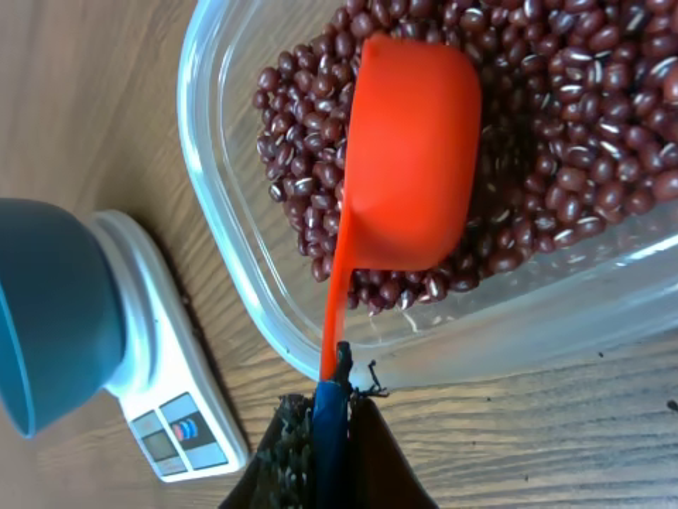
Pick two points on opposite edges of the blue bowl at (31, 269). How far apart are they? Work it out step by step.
Physical size ≈ 13.9 cm
Opposite edges: (7, 199), (78, 406)
Size in pixels = √((78 - 7)² + (406 - 199)²) = 219 px
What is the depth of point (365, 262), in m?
0.116
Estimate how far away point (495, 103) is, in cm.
12.7
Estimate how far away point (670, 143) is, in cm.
9.8
